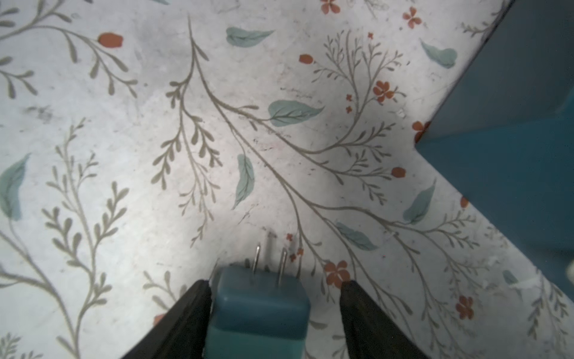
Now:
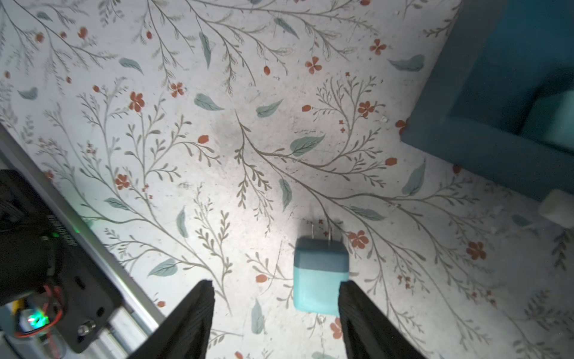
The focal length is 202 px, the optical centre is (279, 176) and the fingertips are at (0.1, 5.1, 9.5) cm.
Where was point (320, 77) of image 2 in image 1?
[335, 23]
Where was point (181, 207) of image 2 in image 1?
[19, 156]
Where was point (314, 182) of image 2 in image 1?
[293, 174]
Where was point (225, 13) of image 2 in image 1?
out of view
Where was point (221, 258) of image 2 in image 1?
[88, 274]
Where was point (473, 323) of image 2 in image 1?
out of view
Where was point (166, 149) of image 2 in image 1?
[16, 28]
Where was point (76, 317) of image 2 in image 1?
out of view
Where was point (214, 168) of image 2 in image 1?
[120, 100]
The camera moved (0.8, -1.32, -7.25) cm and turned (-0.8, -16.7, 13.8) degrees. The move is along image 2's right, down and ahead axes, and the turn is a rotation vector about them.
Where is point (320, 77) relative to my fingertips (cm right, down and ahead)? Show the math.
In image 1: (335, 23)
Lens distortion: small
Without the rotation = (335, 23) rotated by (0.8, 16.7, -13.8) degrees = (361, -16)
Disparity in y = -16 - 77 = -93 px
Pixels from centre = -16 - 176 = -192 px
Depth = (focal length × move down - pixels from centre × move ahead) / disparity = (202 × (-1.32) - (-192) × (-7.25)) / (-93) = (-266.64 - 1392) / (-93) = -1658.64 / (-93) = 17.8 cm
Right of the camera ≈ 3.7 cm
Down from the camera ≈ -8.2 cm
Offset = (right, down, depth) - fingertips = (3.7, -8.2, 17.8) - (0.1, 5.1, 9.5) = (3.6, -13.3, 8.3) cm
Between the fingers? no
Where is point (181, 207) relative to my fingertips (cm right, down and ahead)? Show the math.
In image 1: (19, 156)
Lens distortion: small
Without the rotation = (19, 156) rotated by (0.8, 16.7, -13.8) degrees = (137, 200)
Disparity in x = 137 - 181 = -44 px
Pixels from centre = 137 - 279 = -142 px
Depth = (focal length × move right - pixels from centre × move ahead) / disparity = (202 × 0.8 - (-142) × (-7.25)) / (-44) = (161.6 - 1029.5) / (-44) = -867.9 / (-44) = 19.7 cm
Right of the camera ≈ -9.6 cm
Down from the camera ≈ 2.8 cm
Offset = (right, down, depth) - fingertips = (-9.6, 2.8, 19.7) - (0.1, 5.1, 9.5) = (-9.7, -2.3, 10.2) cm
Between the fingers? no
